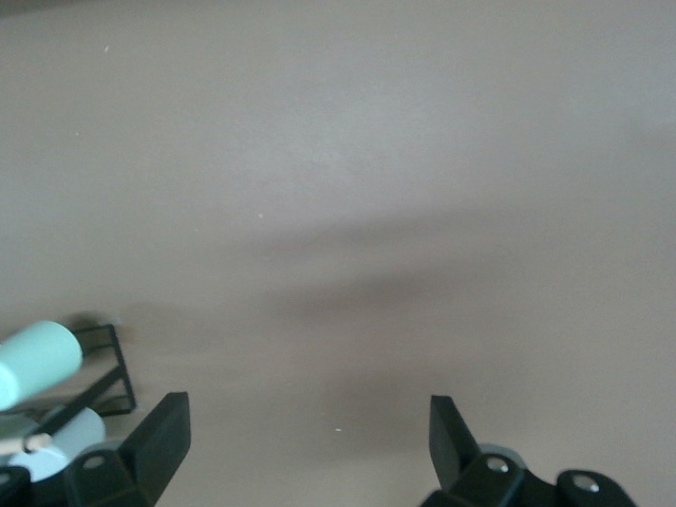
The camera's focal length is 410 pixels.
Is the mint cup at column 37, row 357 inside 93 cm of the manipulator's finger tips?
Yes.

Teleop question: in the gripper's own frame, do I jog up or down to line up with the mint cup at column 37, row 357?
Down.

